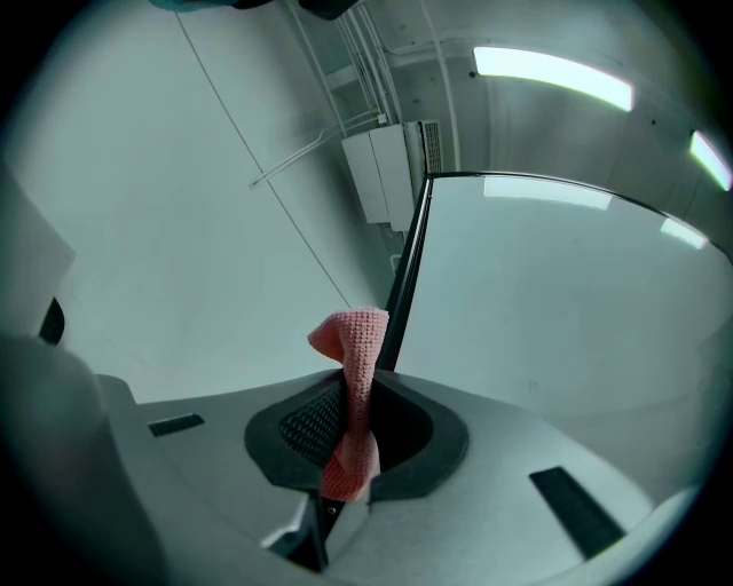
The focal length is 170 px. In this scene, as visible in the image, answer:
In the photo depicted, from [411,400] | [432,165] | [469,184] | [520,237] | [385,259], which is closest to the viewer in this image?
[411,400]

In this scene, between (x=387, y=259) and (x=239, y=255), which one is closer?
(x=239, y=255)

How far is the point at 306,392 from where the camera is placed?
70mm

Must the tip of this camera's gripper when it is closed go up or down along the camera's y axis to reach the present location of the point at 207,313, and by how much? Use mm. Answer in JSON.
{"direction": "down", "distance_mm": 76}

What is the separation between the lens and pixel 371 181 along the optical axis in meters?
1.421

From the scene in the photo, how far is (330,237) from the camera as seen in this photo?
157.5 centimetres

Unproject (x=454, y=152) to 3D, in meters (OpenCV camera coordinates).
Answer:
(0.721, -1.073, 1.068)

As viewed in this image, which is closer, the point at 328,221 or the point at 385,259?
the point at 328,221

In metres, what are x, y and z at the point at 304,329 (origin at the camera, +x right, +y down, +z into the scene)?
(-0.485, 0.339, 1.354)

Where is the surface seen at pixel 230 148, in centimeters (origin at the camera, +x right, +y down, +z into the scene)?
(-73.1, -77.2, 65.0)

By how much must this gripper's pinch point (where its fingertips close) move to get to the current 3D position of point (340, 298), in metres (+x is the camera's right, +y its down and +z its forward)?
(-0.232, 0.057, 1.713)

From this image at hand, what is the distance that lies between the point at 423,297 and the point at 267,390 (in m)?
0.125

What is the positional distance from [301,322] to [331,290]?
45.8cm

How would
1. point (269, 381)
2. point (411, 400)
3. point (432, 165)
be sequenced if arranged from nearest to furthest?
point (411, 400), point (269, 381), point (432, 165)

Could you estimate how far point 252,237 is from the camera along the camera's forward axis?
903 millimetres

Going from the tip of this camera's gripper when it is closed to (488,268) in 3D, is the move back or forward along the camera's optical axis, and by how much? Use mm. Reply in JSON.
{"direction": "forward", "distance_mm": 27}

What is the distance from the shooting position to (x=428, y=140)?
1.029 metres

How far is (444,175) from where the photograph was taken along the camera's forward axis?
0.282 m

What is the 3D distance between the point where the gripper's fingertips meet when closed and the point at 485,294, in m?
0.115

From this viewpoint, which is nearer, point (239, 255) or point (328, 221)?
point (239, 255)

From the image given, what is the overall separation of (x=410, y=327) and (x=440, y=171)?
1.642 m

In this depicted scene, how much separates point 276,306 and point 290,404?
1.192 meters

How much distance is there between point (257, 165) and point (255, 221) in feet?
1.178

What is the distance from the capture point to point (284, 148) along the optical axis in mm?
965

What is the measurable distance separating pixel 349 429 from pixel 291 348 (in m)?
1.328

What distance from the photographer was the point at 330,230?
156.8 centimetres

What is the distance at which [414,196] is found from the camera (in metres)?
1.441
